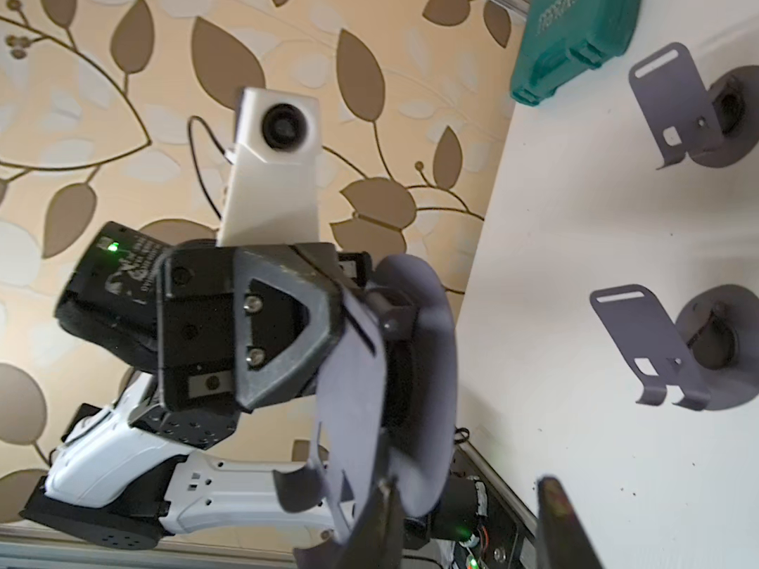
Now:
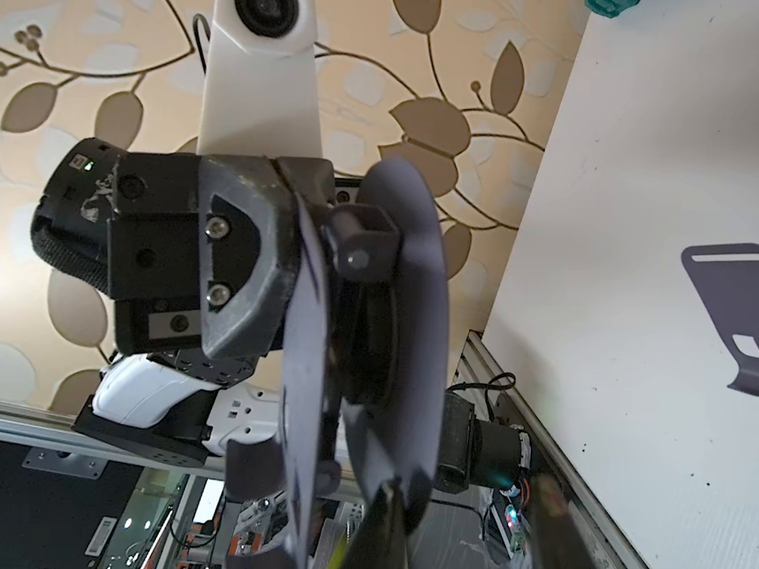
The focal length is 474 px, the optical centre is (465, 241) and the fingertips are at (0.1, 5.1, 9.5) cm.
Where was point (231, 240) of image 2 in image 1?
[264, 313]
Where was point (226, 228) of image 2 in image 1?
[260, 304]
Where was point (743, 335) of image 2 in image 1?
[641, 357]
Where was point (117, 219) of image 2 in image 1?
[167, 301]
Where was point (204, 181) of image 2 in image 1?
[240, 268]
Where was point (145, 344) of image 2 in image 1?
[184, 402]
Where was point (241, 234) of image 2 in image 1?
[275, 308]
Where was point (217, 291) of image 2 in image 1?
[255, 354]
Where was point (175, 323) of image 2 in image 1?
[209, 382]
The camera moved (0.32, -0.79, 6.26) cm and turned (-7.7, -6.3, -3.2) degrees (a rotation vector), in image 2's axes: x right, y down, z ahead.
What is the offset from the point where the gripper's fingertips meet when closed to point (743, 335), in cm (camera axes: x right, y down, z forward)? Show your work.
Match in image 1: (641, 357)
Lens distortion: small
Without the rotation = (641, 357) rotated by (7.7, 6.3, 3.2) degrees = (692, 306)
Disparity in x = 692 − 743 = -51 px
Pixels from centre = 692 − 465 = 227 px
Depth = (focal length × move right − pixels from centre × move ahead) / disparity = (474 × 0.32 − 227 × 6.26) / (-51) = (151.68 − 1421.02) / (-51) = -1269.34 / (-51) = 24.9 cm
Right of the camera ≈ 14.6 cm
Down from the camera ≈ 4.6 cm
Offset = (right, down, depth) − fingertips = (14.6, 4.6, 24.9) − (0.1, 5.1, 9.5) = (14.5, -0.5, 15.4) cm
Would closing now pinch that exact spot? no
